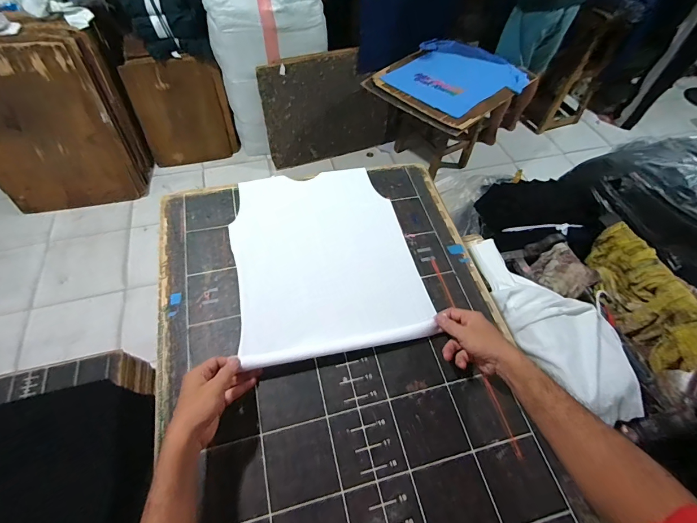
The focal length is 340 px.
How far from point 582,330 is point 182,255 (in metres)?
0.860

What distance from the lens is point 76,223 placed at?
184.1 centimetres

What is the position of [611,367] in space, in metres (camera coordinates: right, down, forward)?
(0.554, 0.224, 0.724)

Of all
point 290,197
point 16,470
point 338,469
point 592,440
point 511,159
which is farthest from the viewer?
point 511,159

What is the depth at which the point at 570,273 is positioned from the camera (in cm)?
90.4

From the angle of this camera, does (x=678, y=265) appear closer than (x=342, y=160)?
Yes

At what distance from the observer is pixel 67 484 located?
1155 millimetres

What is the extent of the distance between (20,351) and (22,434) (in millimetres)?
466

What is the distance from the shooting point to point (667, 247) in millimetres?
1349

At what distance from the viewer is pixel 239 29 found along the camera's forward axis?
5.424 ft

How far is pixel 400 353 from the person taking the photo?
587 mm

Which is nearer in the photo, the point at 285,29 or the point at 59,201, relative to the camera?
the point at 285,29

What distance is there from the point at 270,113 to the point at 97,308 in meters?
1.342

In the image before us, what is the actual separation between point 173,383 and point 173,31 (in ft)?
6.262

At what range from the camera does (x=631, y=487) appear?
37.6 centimetres

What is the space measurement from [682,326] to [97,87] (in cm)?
236.1

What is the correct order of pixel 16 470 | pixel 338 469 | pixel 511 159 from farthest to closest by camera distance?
pixel 511 159
pixel 16 470
pixel 338 469

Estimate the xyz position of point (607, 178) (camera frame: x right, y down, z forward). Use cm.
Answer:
(102.4, -32.7, 136.2)

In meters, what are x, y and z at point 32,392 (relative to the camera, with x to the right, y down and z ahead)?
(-1.084, 0.448, 1.181)

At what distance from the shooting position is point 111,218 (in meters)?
1.913

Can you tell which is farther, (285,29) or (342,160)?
(342,160)

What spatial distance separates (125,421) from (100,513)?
0.283 metres

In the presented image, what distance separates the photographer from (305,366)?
56.8 centimetres
